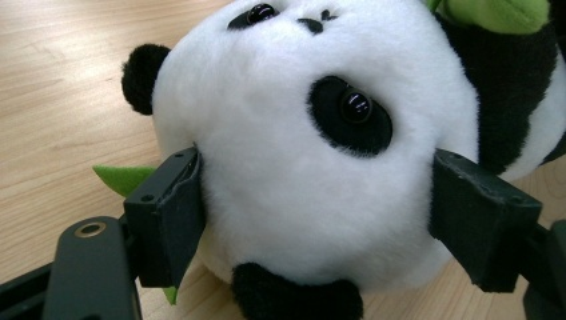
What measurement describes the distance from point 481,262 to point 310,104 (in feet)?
0.18

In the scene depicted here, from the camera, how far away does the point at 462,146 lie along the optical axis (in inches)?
3.48

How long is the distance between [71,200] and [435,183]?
0.16 m

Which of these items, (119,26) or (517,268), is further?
(119,26)

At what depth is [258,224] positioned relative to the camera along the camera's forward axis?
8.2 centimetres

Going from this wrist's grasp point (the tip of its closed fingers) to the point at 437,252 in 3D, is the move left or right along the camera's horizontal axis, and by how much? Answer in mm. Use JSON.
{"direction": "right", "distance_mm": 38}

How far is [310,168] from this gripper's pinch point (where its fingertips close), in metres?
0.03

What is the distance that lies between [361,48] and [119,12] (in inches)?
10.39

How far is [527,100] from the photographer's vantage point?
10.0 centimetres

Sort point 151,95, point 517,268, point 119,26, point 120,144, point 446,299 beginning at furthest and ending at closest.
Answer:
point 119,26 > point 120,144 > point 446,299 > point 151,95 > point 517,268

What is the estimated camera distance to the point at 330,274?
80mm

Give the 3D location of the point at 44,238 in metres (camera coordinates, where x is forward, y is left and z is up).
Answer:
(0.129, 0.107, -0.035)

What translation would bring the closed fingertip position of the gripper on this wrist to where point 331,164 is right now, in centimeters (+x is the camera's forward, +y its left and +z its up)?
(-3.3, -0.3, 0.1)

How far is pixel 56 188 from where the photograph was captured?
0.14m

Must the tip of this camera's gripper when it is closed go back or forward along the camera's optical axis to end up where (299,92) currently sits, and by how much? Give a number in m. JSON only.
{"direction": "back", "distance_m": 0.025}

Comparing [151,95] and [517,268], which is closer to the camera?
[517,268]

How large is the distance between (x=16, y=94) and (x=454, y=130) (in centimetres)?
23.7

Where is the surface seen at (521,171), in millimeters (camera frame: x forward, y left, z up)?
(105, -87, -4)

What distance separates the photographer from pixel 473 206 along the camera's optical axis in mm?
66

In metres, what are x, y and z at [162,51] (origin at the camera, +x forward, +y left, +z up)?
(0.114, 0.048, 0.043)

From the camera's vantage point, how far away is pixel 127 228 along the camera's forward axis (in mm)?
67

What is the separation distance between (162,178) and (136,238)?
0.054ft

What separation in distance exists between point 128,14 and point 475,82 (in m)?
0.28

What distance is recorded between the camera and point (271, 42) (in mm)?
93

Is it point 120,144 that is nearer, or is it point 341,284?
point 341,284

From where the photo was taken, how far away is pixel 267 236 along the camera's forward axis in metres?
0.08

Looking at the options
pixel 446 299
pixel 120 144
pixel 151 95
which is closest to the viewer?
pixel 151 95
